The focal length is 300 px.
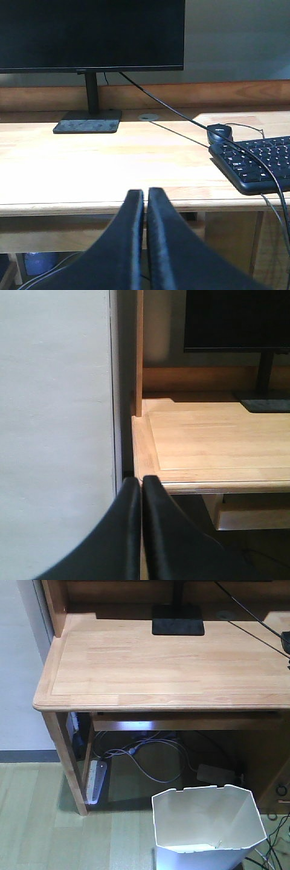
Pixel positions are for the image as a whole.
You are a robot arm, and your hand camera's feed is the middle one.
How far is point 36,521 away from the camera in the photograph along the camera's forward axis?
896 millimetres

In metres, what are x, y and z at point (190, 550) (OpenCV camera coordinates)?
(0.010, 0.026, 0.070)

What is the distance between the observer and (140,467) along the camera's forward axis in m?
0.554

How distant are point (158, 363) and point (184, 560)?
965mm

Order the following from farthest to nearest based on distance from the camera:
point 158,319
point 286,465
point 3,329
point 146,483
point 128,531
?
point 158,319, point 3,329, point 286,465, point 146,483, point 128,531

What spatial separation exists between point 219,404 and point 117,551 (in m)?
0.835

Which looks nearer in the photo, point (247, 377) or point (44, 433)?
point (44, 433)

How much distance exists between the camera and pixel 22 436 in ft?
2.549

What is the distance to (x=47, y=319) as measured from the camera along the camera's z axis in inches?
25.94

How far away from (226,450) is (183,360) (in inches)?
18.32

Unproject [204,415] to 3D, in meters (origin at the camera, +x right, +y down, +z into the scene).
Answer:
(0.155, -0.050, 0.788)

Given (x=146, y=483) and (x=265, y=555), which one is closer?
(x=146, y=483)

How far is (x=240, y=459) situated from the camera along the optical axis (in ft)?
1.923

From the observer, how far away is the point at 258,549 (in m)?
1.332

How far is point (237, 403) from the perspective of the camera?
2.883 feet

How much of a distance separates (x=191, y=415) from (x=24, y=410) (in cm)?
42.8

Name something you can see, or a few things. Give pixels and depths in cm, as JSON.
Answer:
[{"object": "desk", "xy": [235, 441], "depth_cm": 65.9}]

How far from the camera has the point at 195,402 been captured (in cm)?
88.3
